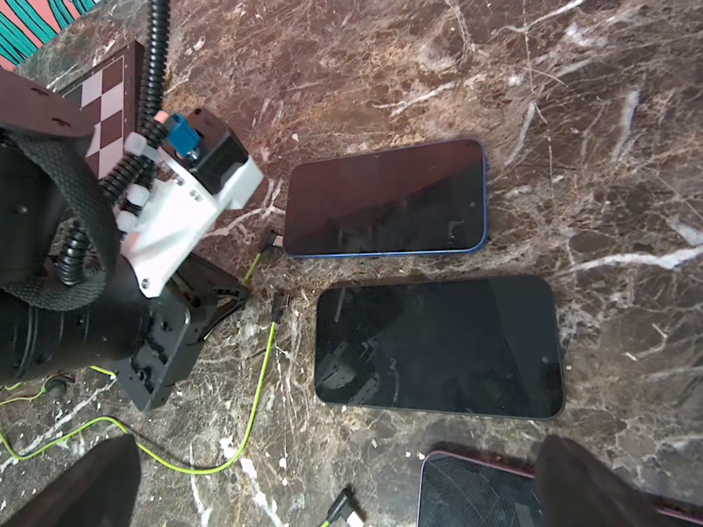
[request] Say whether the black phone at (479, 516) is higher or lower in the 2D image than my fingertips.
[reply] Lower
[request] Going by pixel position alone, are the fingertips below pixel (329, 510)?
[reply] No
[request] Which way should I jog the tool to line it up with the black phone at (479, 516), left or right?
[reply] Right
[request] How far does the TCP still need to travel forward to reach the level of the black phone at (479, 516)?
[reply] Roughly 2.7 in
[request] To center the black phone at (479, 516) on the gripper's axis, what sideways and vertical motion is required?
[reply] 3.0 in to the right and 5.4 in down
